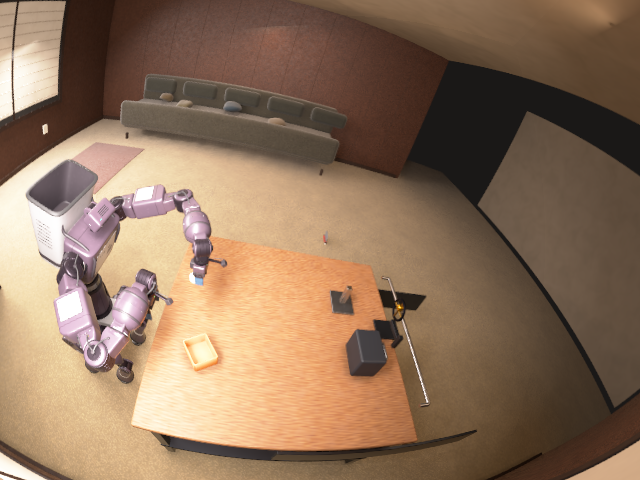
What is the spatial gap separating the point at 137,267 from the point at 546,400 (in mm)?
4790

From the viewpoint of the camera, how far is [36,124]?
273.3cm

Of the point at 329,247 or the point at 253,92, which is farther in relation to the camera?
the point at 253,92

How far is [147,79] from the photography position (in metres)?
4.25

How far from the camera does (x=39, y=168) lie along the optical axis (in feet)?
9.30

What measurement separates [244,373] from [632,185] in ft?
20.48

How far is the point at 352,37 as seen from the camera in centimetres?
448.3

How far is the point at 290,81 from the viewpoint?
4.96 meters

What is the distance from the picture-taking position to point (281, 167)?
496.7 centimetres

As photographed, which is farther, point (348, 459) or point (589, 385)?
point (589, 385)

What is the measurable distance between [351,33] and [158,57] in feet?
12.58

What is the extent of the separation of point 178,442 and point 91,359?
0.92 meters

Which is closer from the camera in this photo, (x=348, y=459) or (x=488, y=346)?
(x=348, y=459)

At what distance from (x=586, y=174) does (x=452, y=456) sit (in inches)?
221.57

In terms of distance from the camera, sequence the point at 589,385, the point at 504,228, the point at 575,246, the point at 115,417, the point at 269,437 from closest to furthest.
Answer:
1. the point at 269,437
2. the point at 115,417
3. the point at 589,385
4. the point at 575,246
5. the point at 504,228

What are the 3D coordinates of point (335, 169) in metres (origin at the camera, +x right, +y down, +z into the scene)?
(0.312, -1.421, 5.655)

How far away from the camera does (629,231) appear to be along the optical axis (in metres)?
2.84

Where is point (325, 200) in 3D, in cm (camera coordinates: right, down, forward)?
(8.6, -61.6, 444.5)

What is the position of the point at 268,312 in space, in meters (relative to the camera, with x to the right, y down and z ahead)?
(-0.280, 0.394, 1.508)

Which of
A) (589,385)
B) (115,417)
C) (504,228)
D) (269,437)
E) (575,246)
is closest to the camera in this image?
(269,437)

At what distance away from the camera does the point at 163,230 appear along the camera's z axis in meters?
2.82

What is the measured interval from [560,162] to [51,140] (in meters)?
10.03

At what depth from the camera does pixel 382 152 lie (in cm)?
603.2
